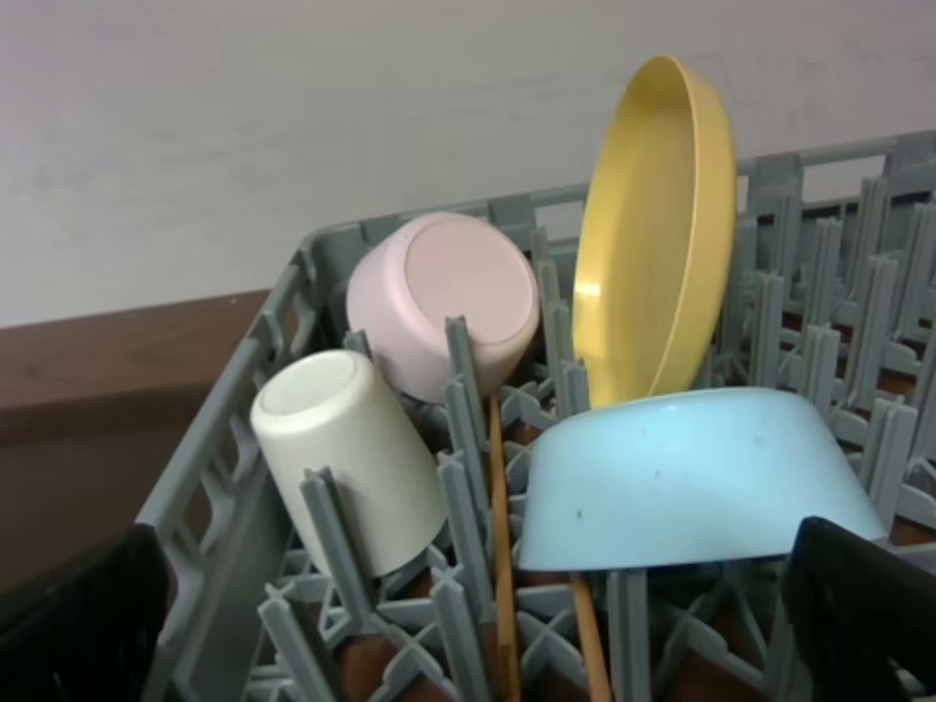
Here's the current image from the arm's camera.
planar TCP move to the chopstick near (x=506, y=611) (mm; positive means left and up):
-16, -131
tool tip to the cup near (x=328, y=420) along axis (mm):
144
jaw tips to the chopstick near (x=506, y=611) forward along the gripper's axis (mm):
116
